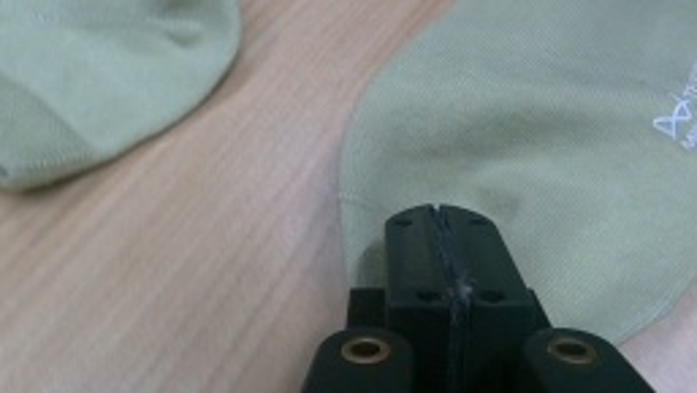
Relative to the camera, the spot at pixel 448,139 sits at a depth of 11.0 centimetres.
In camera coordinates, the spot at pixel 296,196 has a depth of 12.7 centimetres.
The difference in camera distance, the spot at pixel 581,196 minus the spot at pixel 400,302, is 2.7 centimetres.
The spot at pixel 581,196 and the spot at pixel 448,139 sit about 2.6 centimetres from each other.
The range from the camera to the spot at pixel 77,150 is 13.0 centimetres.
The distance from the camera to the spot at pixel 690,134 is 11.1 centimetres.
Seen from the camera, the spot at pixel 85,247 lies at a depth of 12.3 centimetres.
